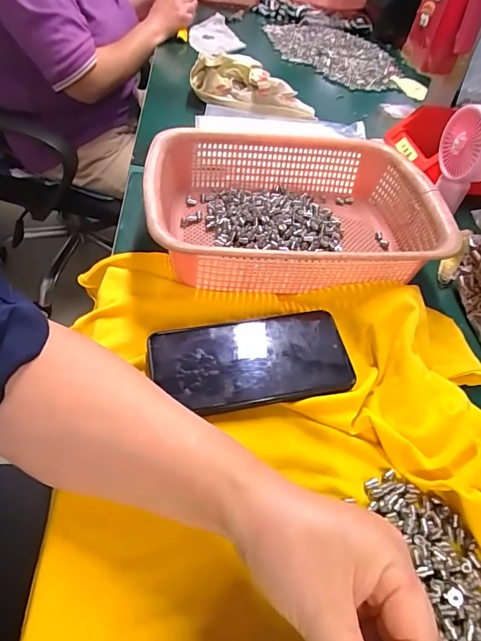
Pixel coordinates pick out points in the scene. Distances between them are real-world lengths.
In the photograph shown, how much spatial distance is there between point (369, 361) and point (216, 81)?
1.844ft

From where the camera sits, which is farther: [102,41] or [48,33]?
[102,41]

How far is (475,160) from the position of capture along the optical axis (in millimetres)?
419

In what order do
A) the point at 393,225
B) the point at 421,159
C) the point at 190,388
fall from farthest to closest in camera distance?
the point at 421,159
the point at 393,225
the point at 190,388

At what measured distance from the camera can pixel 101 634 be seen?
0.232m

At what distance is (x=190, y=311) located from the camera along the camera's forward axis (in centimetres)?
37.9

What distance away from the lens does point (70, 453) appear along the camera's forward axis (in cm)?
23.7

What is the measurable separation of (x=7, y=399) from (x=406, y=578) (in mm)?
231

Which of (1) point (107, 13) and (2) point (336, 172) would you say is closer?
(2) point (336, 172)

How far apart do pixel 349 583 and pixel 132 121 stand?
1.108 m

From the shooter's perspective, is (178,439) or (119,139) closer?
(178,439)

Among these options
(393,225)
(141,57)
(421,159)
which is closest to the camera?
(393,225)

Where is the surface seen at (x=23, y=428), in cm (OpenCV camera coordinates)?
(-12.7, 6.3, 24.6)

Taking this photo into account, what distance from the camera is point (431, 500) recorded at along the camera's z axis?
0.297 meters

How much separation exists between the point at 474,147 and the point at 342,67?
618mm

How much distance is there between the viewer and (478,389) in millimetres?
381

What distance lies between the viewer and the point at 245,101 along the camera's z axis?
0.684m

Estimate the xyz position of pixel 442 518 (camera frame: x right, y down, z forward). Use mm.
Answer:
(141, 138, 290)

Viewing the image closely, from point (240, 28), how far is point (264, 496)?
1.305 metres

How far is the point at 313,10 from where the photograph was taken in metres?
1.104

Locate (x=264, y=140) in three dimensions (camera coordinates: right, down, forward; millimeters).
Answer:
(29, -210, 482)

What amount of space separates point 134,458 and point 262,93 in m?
0.636

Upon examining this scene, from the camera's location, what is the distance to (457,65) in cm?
54.5
